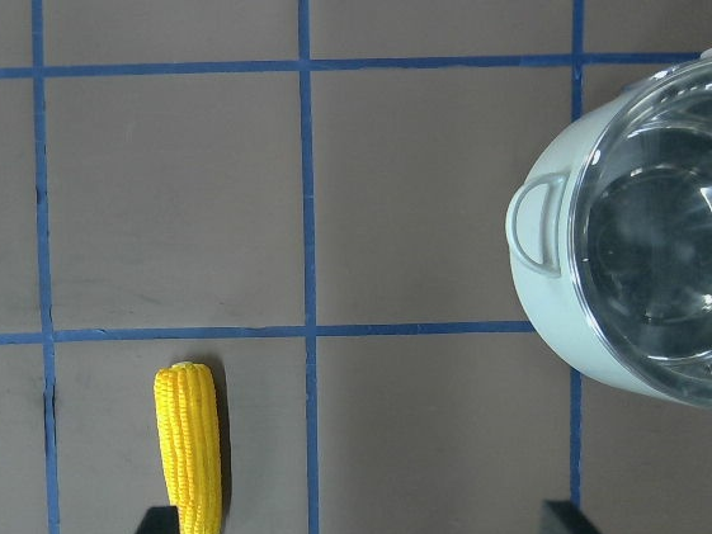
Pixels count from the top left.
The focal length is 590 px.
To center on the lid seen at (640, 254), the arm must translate right.
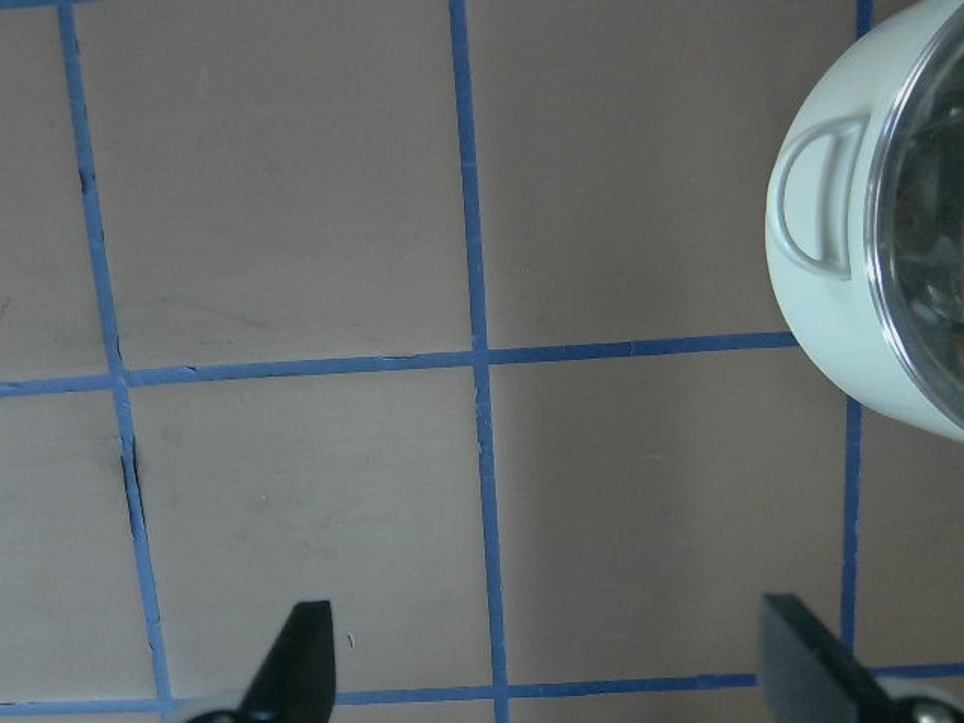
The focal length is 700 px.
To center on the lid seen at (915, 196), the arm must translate right.
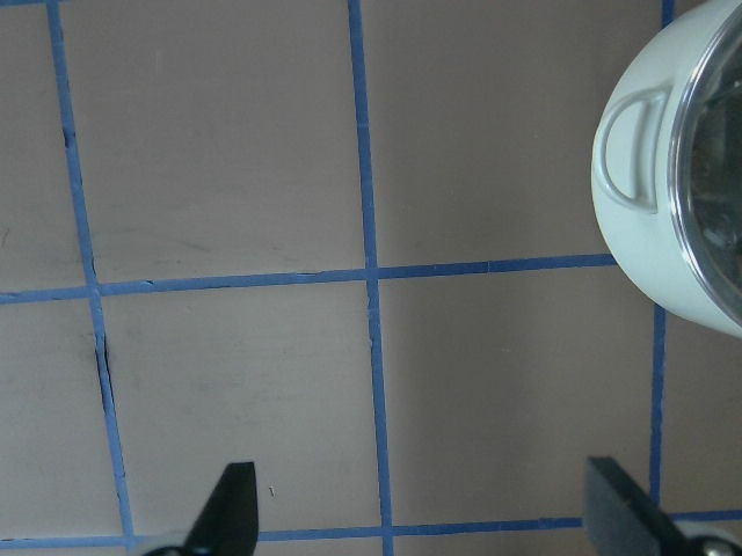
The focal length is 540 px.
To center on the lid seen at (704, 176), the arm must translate right.
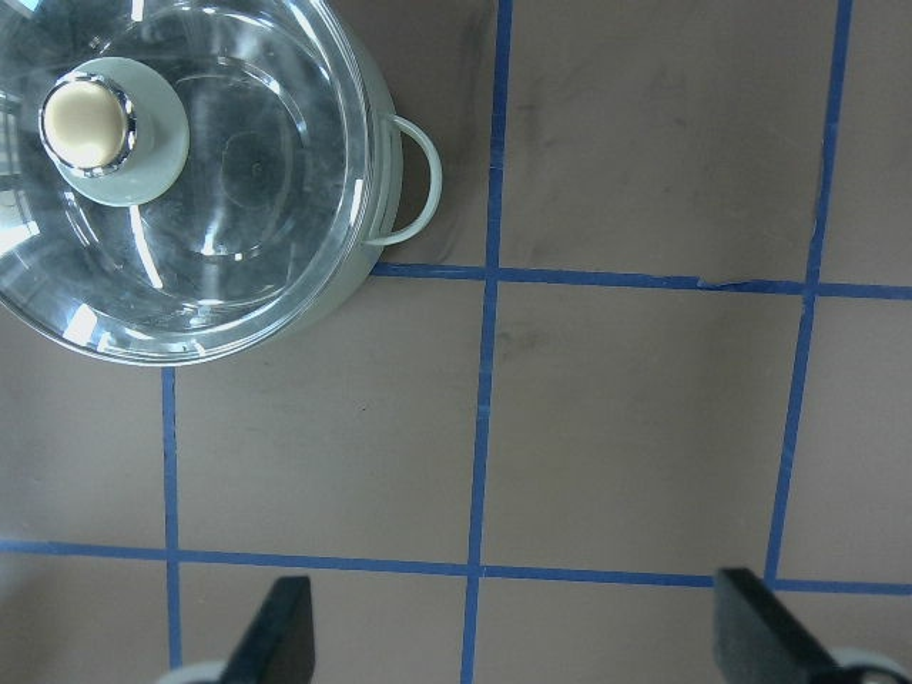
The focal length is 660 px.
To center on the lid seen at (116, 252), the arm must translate left.
